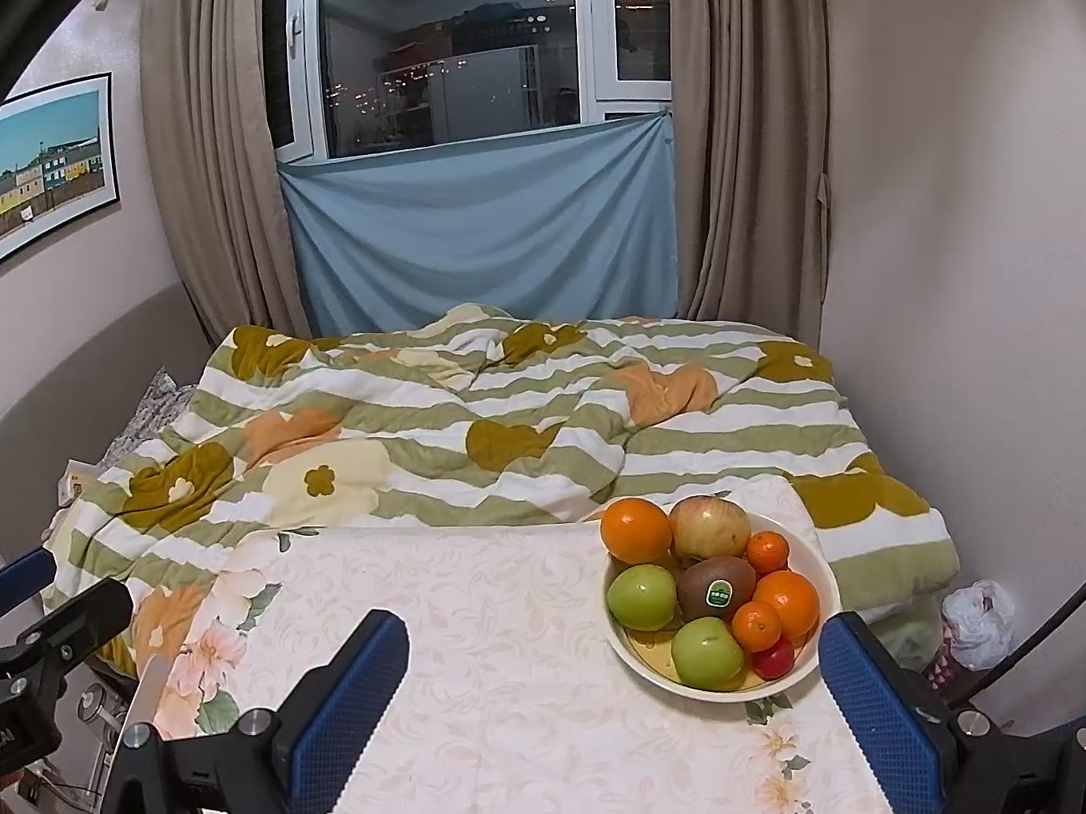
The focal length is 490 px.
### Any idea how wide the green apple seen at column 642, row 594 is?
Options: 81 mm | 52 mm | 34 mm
52 mm

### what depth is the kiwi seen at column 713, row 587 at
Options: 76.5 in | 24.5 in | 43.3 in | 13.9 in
13.9 in

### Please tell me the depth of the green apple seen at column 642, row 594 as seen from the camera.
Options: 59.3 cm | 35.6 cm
35.6 cm

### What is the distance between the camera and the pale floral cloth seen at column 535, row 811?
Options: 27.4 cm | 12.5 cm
27.4 cm

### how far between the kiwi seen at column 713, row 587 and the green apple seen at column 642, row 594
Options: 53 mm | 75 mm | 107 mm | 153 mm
53 mm

